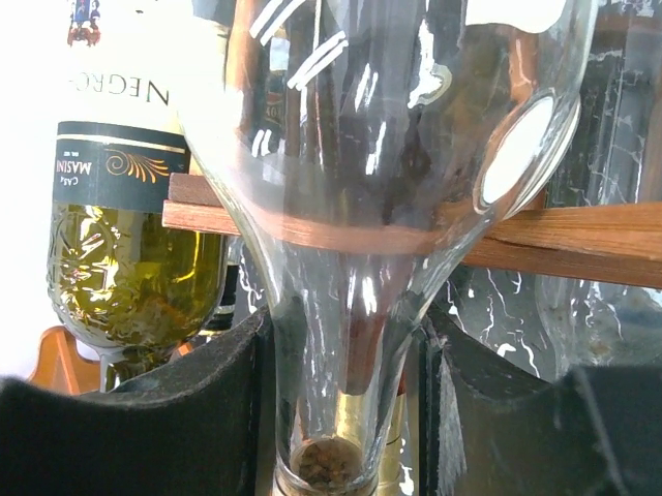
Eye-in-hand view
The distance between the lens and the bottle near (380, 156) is 0.095 m.
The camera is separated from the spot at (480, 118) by 0.096 m.
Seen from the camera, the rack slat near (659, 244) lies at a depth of 0.068 m.
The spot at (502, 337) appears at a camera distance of 0.307 m.
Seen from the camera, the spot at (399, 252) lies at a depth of 0.102 m.
